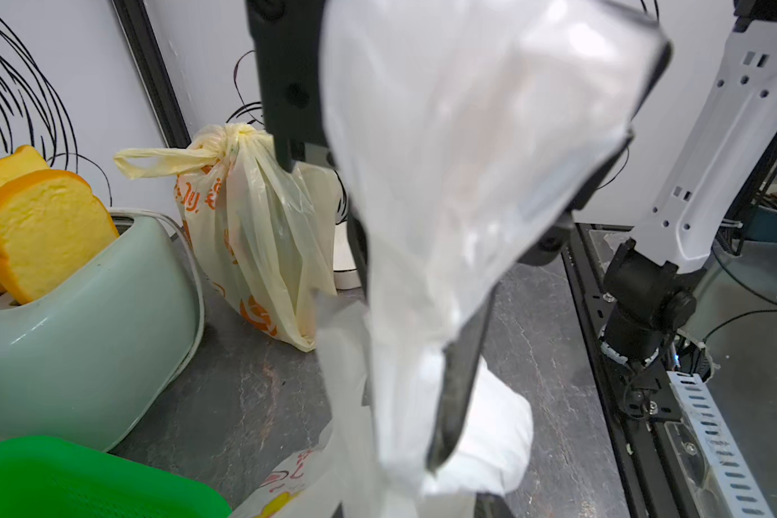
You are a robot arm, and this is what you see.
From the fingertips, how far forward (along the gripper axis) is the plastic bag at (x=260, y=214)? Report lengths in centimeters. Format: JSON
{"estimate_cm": 33.8}
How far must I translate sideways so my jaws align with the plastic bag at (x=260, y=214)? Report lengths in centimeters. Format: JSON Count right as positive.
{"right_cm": -17.4}
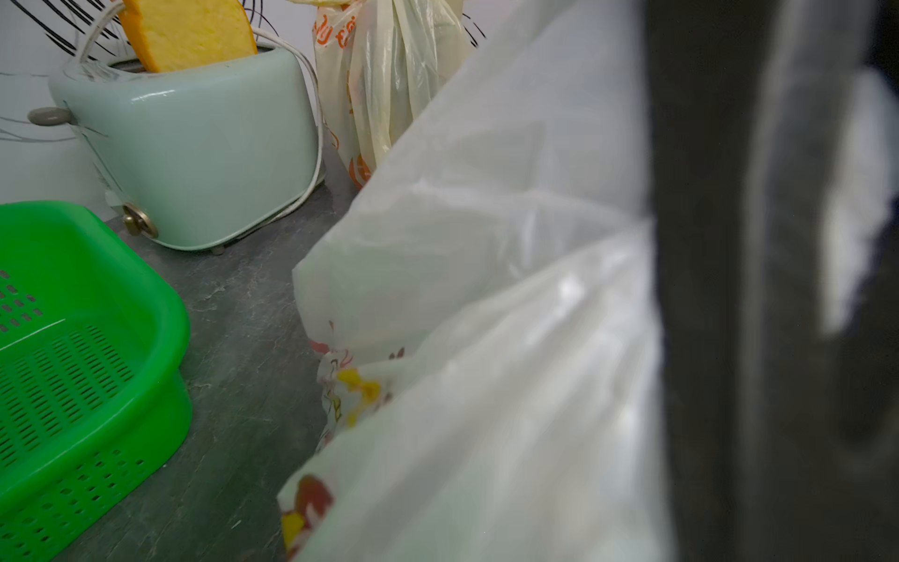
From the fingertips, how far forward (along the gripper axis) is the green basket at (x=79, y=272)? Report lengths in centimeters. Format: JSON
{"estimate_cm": 19.4}
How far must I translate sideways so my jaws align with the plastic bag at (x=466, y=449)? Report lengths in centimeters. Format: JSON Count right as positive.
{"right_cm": 0.4}
